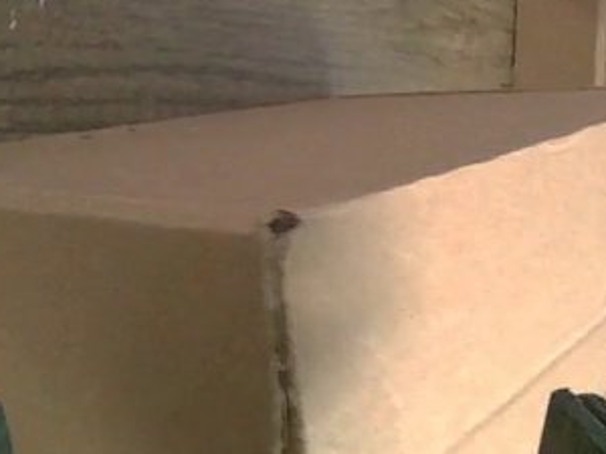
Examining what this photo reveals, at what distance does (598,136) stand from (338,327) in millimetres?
101

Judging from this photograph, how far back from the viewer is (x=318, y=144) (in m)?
0.180

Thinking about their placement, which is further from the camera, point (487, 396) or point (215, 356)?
point (487, 396)

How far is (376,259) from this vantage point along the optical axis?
0.357 feet

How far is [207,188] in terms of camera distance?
12.1cm

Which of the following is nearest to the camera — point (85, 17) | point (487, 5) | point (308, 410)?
point (308, 410)

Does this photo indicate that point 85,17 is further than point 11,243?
Yes

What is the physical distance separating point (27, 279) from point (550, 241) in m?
0.097

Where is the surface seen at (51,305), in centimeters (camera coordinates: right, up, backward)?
(-4.0, -1.2, -12.5)

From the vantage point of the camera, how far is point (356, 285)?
4.16 inches

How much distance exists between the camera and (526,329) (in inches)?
5.84

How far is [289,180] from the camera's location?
0.124 m

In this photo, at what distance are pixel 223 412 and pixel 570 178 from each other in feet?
0.312

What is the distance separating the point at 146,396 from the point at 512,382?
0.066 metres

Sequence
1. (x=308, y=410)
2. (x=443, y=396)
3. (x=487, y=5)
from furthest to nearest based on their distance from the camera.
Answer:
(x=487, y=5)
(x=443, y=396)
(x=308, y=410)

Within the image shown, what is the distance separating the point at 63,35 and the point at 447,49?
0.933ft

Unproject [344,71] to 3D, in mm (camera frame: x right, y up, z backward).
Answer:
(22, 82, -412)

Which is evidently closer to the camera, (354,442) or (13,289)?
(354,442)

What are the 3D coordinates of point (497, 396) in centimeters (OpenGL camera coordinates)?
(3.3, -2.9, -13.9)

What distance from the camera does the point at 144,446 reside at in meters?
0.116

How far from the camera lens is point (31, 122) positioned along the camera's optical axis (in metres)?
0.270

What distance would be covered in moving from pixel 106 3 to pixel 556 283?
205 mm

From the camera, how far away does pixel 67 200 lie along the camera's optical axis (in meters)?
0.121
